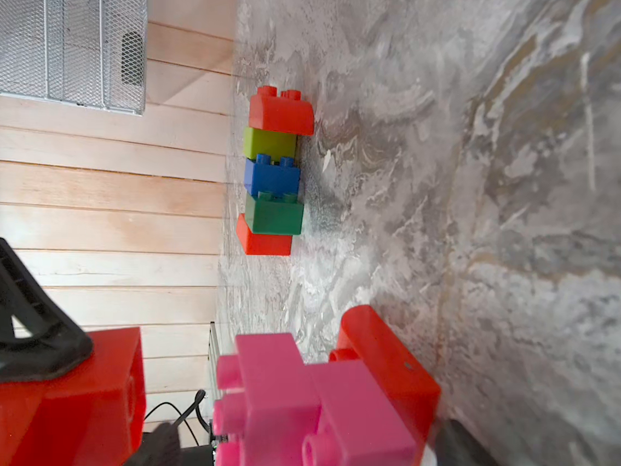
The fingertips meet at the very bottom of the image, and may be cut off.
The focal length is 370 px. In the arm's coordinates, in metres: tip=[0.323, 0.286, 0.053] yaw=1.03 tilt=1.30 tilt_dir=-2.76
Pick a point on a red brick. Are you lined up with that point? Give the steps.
Red brick: pixel (386, 366)
Going straight down, the gripper lands at: (313, 443)
Offset right in the picture ≈ -0.011 m, after correcting for the viewing angle (in raw pixels, the point is right of the landing spot)
Offset up in the picture ≈ 0.014 m
Picture right, in the arm's axes = (cos(yaw), sin(yaw)) = (cos(1.03), sin(1.03)) = (0.515, 0.857)
Picture up, in the arm's axes = (-sin(yaw), cos(yaw)) = (-0.857, 0.515)
Move = offset right × picture right + offset up × picture up = -0.011 × (0.515, 0.857) + 0.014 × (-0.857, 0.515) = (-0.018, -0.002) m
Goal = tip + move = (0.323, 0.286) + (-0.018, -0.002) = (0.305, 0.284) m
Distance to move = √((-0.018)² + (-0.002)²) = 0.018 m
Lined up (within 0.02 m)? 0.018 < 0.02, so yes
